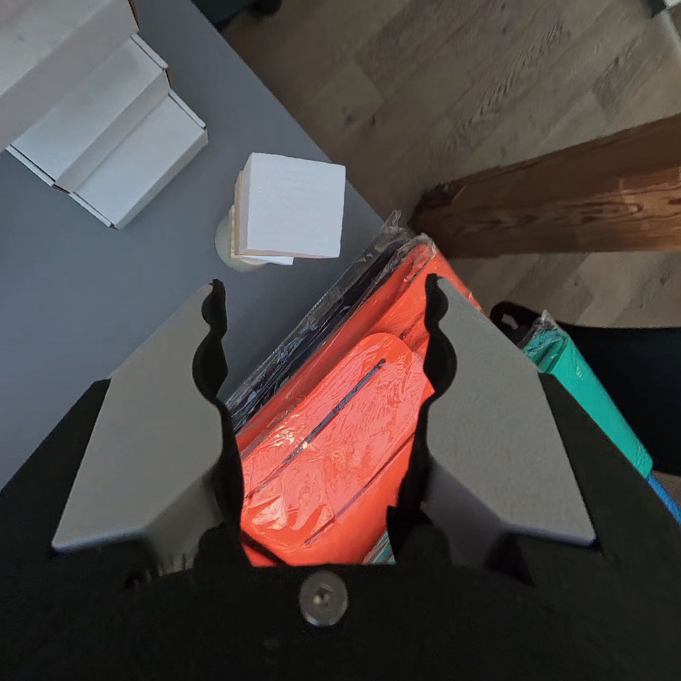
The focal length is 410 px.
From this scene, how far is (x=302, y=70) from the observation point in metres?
1.17

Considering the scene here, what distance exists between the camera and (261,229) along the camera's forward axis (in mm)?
200

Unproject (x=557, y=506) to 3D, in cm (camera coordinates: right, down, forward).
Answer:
(3.4, 2.6, 6.7)

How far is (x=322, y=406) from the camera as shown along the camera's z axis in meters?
0.40

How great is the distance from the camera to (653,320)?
6.133ft

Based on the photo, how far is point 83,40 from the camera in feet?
0.88

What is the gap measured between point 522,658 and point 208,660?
3.5cm

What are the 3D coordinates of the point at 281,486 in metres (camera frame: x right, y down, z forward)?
(-0.057, 0.138, 0.402)

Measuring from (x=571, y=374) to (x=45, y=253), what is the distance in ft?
1.99

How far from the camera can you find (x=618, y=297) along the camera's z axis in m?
1.77

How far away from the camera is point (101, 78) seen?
1.151ft

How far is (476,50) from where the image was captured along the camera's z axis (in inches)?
52.90

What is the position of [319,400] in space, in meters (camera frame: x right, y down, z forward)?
(-0.020, 0.055, 0.396)

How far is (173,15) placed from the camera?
44.4cm
